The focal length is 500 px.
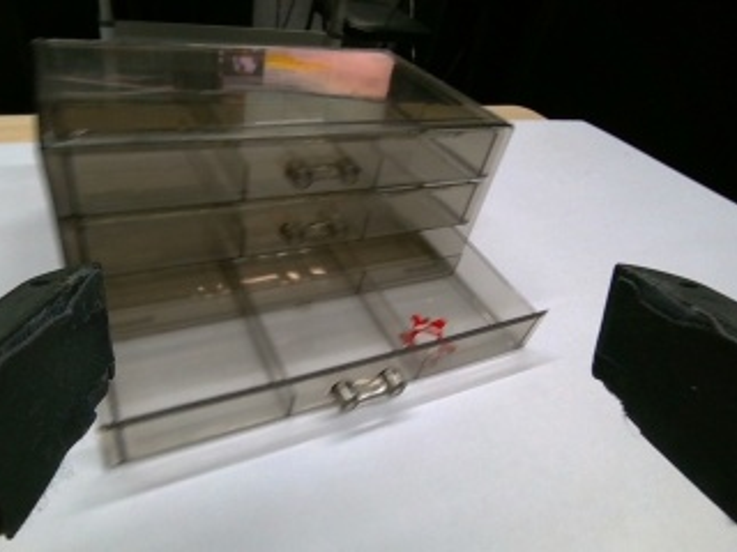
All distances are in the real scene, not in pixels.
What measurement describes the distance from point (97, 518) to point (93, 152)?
137 millimetres

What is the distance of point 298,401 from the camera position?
22.3 centimetres

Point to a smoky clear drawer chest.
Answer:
(259, 148)

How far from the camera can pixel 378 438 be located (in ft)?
0.754

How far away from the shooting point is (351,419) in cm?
23.4

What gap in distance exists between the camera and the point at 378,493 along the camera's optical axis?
0.209 meters

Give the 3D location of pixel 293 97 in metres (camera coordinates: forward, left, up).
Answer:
(0.297, 0.045, 0.107)

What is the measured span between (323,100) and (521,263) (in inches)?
7.15

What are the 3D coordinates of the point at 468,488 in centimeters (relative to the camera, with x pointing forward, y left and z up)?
(22.1, -4.3, -9.2)

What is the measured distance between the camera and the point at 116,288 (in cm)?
23.0

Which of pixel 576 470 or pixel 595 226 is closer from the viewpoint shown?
pixel 576 470

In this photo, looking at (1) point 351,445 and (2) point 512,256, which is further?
(2) point 512,256

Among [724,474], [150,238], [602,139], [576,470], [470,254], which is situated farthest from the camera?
[602,139]

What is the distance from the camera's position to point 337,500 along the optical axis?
20.2 cm

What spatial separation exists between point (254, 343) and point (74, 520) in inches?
4.35

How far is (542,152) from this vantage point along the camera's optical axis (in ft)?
1.812

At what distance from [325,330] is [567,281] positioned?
0.188m

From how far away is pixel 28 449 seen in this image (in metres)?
0.063
